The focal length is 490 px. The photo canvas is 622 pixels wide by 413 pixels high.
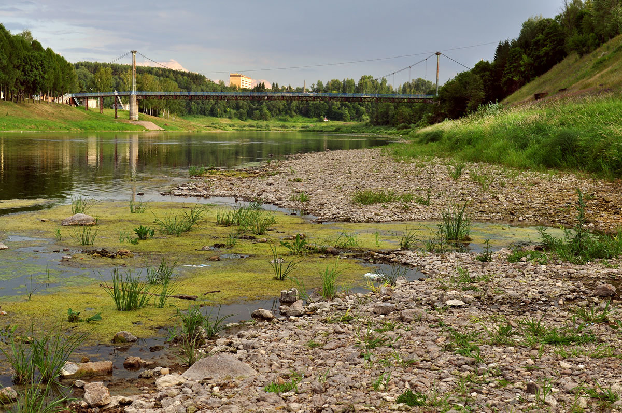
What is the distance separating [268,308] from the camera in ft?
25.8

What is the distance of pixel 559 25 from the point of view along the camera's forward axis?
78500mm

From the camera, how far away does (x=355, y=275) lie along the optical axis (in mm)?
9586

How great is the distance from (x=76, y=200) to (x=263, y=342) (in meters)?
12.7

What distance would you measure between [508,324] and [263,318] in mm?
3428

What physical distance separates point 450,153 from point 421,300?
28.0 metres

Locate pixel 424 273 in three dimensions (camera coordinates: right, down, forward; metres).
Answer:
(2.24, 1.32, 9.63)

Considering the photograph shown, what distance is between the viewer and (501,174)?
21.7 m

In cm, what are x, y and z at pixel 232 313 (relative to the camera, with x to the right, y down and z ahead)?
(-122, 167, 760)

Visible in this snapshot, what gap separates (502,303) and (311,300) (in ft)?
9.68

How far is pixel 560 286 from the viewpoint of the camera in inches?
314

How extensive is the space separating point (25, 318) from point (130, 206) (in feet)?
30.2

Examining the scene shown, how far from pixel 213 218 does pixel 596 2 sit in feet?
234

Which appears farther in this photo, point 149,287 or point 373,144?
point 373,144

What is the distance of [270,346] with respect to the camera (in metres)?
6.07

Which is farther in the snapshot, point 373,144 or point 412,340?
point 373,144

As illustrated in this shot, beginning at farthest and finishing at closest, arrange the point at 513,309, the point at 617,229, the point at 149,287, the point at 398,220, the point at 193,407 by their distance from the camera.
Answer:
the point at 398,220, the point at 617,229, the point at 149,287, the point at 513,309, the point at 193,407

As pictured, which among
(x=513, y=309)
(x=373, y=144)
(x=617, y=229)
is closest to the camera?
(x=513, y=309)

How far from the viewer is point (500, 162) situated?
2500 centimetres

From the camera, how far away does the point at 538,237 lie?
493 inches

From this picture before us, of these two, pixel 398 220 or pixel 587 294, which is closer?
pixel 587 294

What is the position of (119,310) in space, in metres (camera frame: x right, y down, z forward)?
(-2.95, 1.60, 7.52)

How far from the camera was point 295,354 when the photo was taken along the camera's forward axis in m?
5.84
